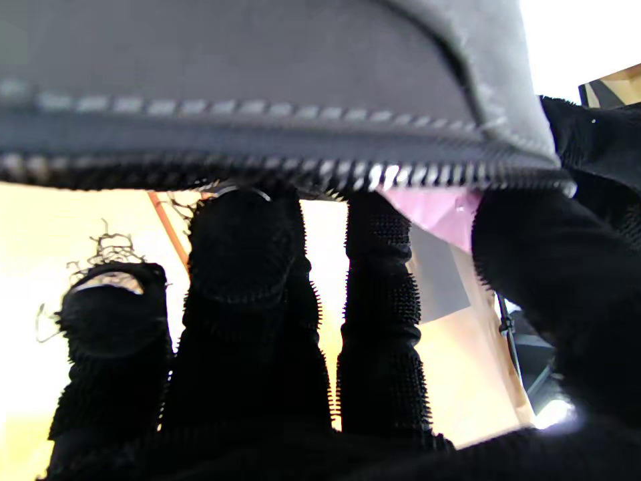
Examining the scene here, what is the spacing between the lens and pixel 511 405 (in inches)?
38.28

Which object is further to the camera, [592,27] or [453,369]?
[453,369]

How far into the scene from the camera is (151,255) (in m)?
0.440

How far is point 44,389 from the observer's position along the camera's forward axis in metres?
0.334

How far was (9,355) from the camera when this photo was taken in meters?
0.322

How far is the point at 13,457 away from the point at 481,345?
3.047 ft

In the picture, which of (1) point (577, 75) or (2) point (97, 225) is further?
(1) point (577, 75)

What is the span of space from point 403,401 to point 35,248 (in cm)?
42.2

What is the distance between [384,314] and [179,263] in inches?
16.16

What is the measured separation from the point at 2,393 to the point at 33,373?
29mm

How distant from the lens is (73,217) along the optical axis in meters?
0.393

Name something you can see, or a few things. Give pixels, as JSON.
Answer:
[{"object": "pouch", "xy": [156, 67]}, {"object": "pink document", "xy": [434, 210]}]

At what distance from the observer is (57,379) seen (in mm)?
343

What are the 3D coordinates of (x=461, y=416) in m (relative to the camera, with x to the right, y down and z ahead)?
(0.297, 0.378, 0.817)

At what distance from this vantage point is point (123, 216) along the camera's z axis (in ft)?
1.417

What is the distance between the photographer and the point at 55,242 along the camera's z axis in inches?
14.71

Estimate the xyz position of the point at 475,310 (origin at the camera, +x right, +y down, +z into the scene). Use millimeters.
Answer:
(384, 175, 961)
